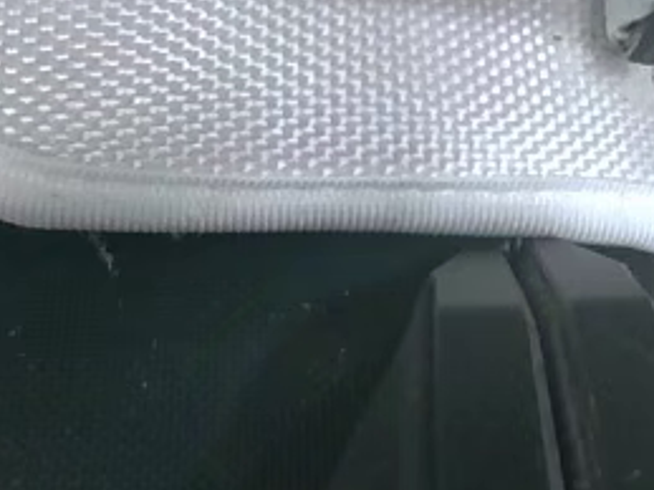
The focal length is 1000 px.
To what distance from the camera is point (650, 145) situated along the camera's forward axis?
104 millimetres

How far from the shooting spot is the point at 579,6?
0.344ft

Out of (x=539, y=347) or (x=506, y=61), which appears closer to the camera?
(x=539, y=347)

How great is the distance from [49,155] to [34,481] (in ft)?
0.095

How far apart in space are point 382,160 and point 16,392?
40mm

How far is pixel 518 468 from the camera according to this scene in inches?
2.37

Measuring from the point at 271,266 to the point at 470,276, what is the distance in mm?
21

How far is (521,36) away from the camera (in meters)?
0.102

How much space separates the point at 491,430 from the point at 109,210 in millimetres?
43

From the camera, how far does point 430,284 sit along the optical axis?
0.279 feet

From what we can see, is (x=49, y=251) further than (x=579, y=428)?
Yes

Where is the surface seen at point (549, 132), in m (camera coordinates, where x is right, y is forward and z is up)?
(0.022, 0.099, 0.011)

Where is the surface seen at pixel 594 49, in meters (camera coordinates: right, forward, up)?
(0.029, 0.104, 0.021)

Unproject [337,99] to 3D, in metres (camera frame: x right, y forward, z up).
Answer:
(0.001, 0.095, 0.014)

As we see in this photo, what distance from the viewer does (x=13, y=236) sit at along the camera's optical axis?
99 mm

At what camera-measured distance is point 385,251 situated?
0.323ft

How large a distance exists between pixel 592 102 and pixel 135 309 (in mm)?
50

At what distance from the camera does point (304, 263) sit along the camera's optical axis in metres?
0.098

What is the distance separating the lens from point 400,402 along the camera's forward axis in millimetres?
67

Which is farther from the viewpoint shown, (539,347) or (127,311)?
(127,311)
